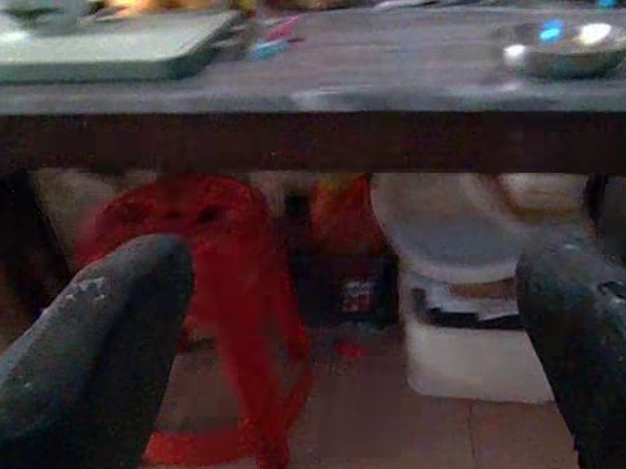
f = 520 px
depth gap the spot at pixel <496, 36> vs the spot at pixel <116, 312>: 21.0 inches
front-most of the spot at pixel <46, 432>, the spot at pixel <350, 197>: the spot at pixel <46, 432>
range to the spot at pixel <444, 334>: 34.7 inches
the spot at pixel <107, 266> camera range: 3.2 inches
